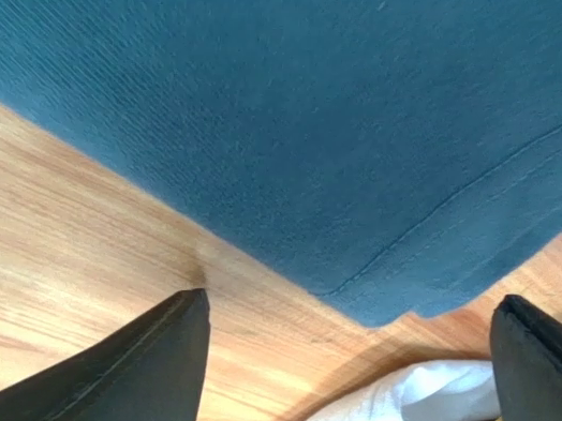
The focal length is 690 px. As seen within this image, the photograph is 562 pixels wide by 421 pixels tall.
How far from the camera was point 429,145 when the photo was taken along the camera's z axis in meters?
0.128

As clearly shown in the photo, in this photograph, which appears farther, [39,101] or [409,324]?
[409,324]

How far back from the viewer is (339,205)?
136 millimetres

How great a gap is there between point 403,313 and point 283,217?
0.169 ft

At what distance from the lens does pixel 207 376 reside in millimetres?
185

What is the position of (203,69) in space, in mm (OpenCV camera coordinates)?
(-12, -22, 110)

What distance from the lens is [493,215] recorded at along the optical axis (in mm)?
143

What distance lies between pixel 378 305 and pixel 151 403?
6.9cm

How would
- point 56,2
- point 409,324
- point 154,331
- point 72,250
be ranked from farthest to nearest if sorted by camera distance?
point 409,324
point 72,250
point 154,331
point 56,2

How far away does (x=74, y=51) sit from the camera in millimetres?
104

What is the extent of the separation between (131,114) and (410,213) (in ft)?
0.192

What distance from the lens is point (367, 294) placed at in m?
0.159

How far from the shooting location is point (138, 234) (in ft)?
0.456

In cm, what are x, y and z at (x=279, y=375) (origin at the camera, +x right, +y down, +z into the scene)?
(0.0, 4.6, 19.1)

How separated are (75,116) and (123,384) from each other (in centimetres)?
4.2

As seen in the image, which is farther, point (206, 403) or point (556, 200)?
point (206, 403)

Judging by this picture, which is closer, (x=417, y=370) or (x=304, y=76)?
(x=304, y=76)

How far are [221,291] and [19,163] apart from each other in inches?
2.12

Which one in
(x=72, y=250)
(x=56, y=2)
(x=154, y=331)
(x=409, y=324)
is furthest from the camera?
(x=409, y=324)

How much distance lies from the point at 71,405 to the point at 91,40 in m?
0.051

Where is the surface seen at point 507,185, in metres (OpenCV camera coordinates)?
(0.046, -0.005, 0.136)

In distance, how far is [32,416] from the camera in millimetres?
85

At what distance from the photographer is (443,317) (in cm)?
17.9
